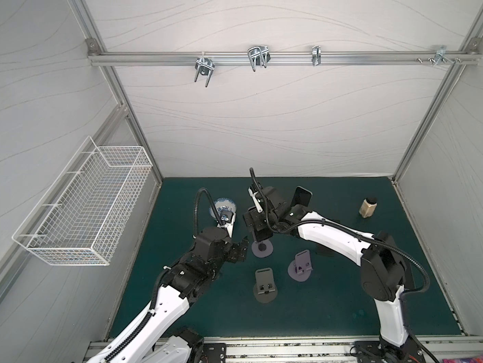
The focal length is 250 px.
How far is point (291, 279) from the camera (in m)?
0.917
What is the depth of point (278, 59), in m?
0.805
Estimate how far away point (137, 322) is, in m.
0.458
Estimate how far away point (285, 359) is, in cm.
75.6
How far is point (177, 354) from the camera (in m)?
0.597
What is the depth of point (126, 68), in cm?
87.2
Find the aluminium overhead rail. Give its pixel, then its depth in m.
(274, 57), 0.802 m
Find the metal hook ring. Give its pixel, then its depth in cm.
(315, 59), 79.8 cm
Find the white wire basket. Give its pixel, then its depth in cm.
(81, 219), 69.4 cm
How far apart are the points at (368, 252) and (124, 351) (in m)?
0.484
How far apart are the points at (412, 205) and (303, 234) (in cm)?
80.3
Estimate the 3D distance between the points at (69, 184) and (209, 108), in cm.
53.5
